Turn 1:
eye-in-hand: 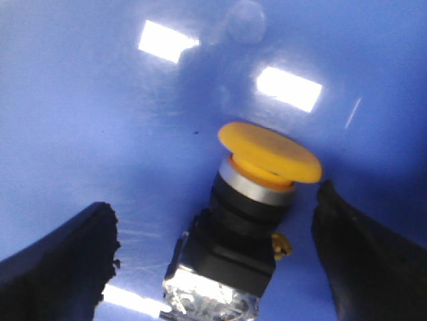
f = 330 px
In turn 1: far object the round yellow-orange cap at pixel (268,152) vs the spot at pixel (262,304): the spot at pixel (262,304)
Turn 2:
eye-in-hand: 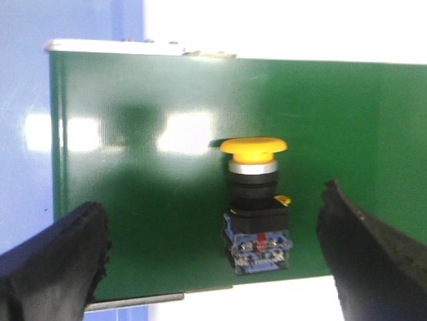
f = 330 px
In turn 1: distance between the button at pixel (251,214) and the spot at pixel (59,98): 9 centimetres
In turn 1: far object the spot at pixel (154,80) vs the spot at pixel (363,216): the spot at pixel (154,80)
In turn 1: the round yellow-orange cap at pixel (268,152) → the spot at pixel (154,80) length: 5 centimetres
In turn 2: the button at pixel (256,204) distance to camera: 19 centimetres
